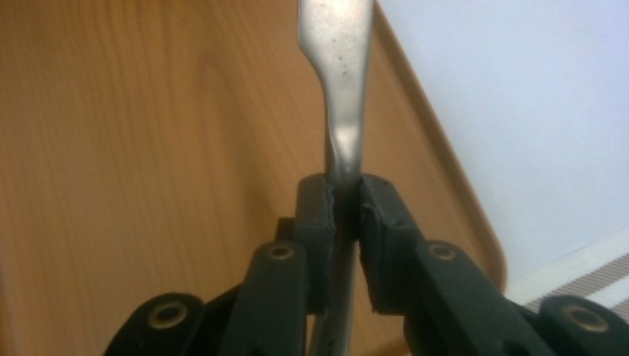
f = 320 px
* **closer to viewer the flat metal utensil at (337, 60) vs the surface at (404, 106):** The flat metal utensil at (337, 60).
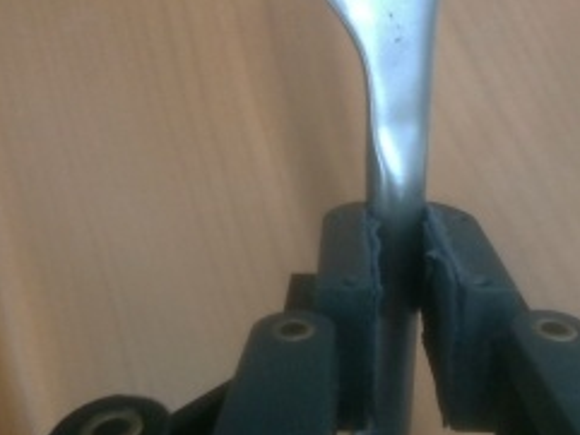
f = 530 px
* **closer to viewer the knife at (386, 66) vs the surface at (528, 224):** The knife at (386, 66).
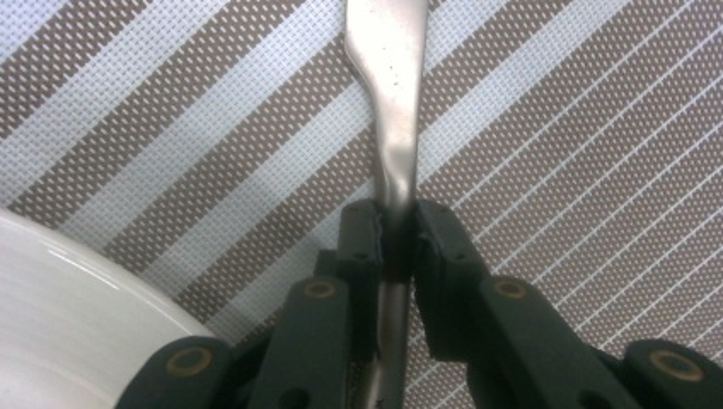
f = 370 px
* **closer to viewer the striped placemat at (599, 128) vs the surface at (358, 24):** The surface at (358, 24).
